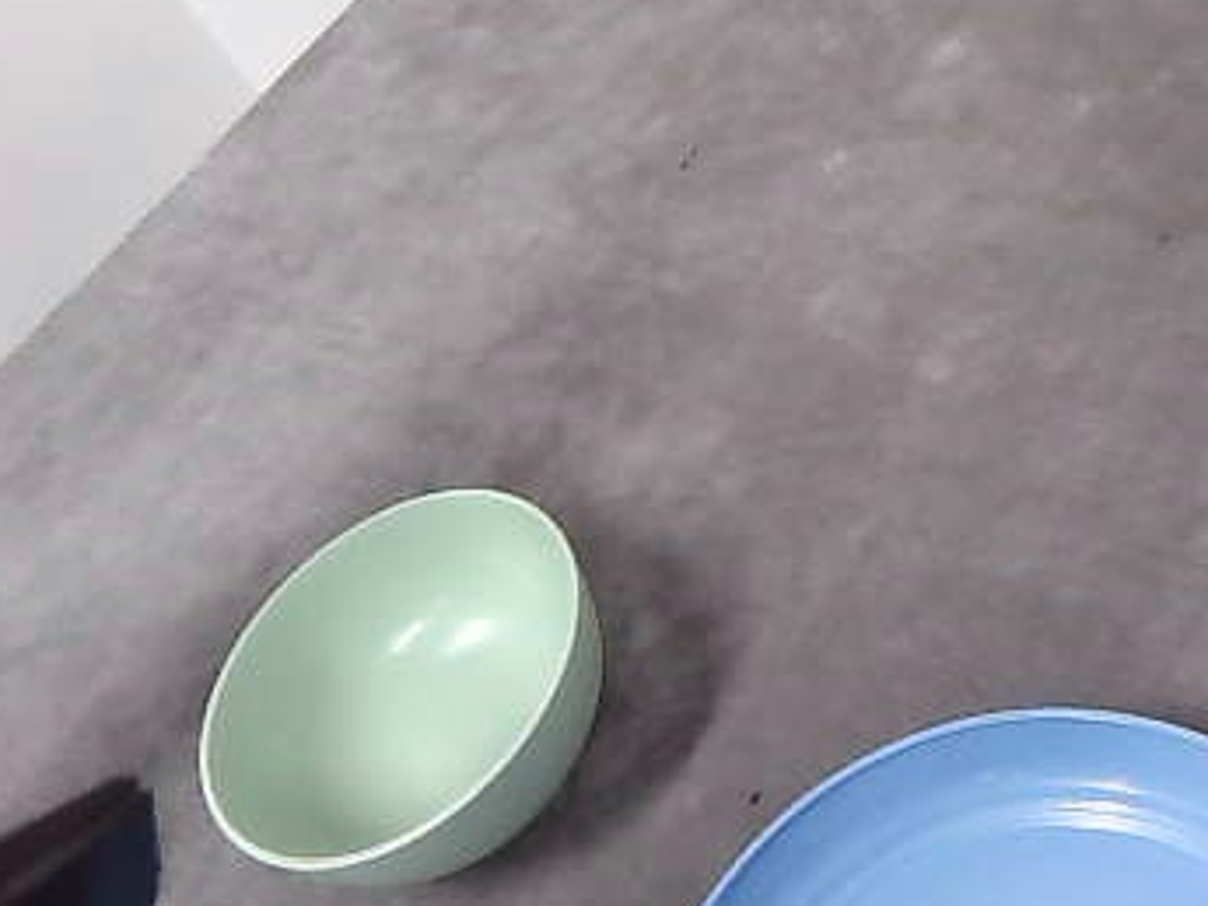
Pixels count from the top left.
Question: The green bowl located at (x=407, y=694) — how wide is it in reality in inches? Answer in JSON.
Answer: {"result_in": 5.3}

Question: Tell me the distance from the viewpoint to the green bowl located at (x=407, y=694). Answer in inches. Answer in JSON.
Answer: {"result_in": 22.0}

